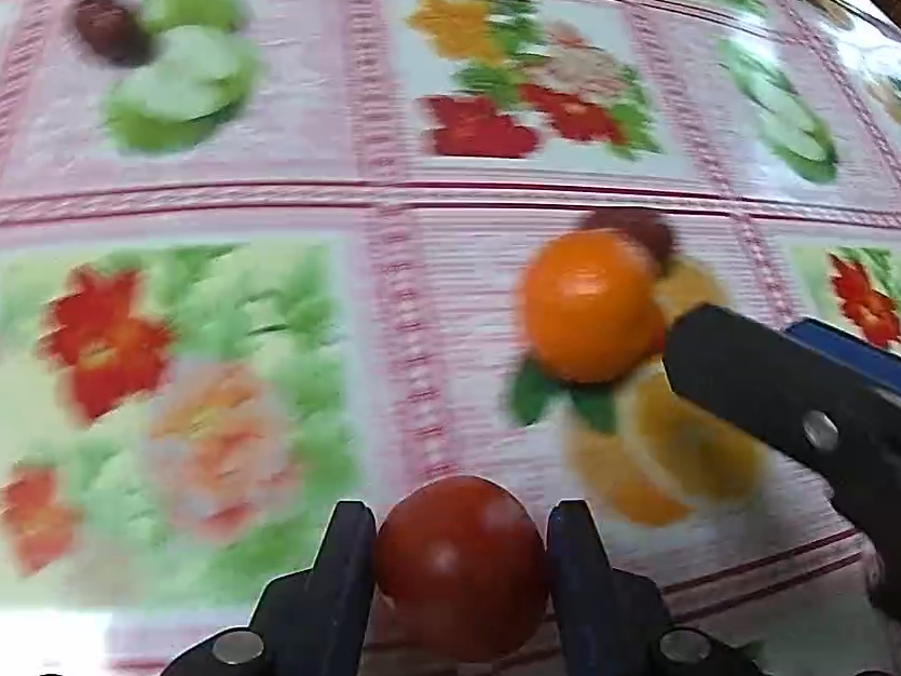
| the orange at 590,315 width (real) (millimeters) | 31 |
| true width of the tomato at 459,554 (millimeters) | 29 |
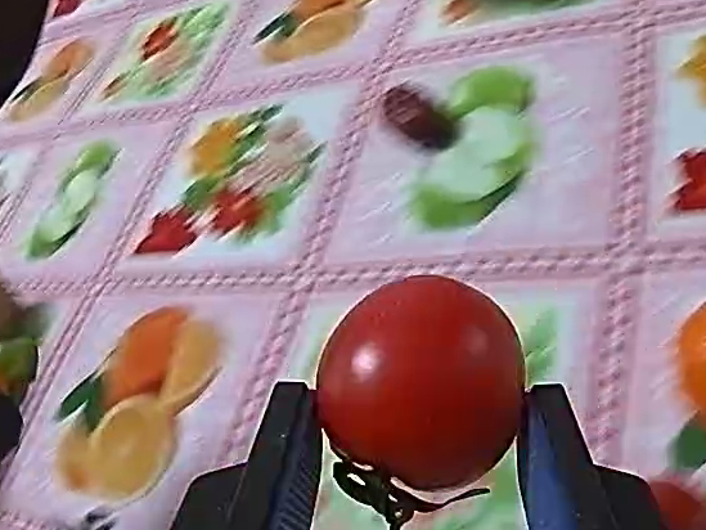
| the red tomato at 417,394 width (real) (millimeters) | 30 |
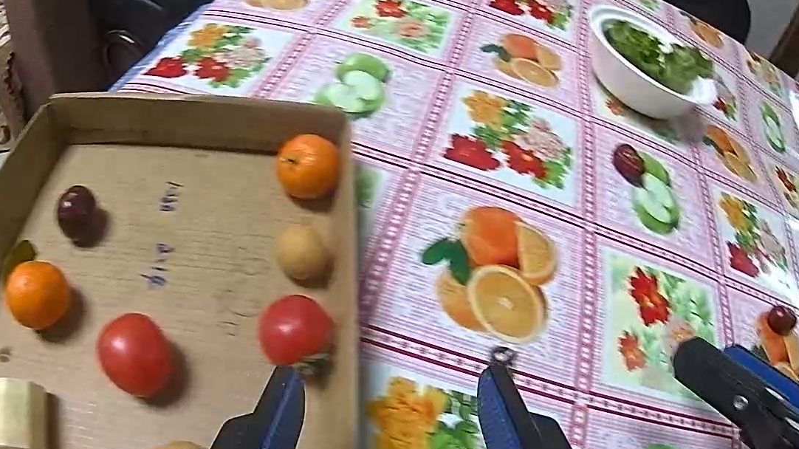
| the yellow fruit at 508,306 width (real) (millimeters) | 48 |
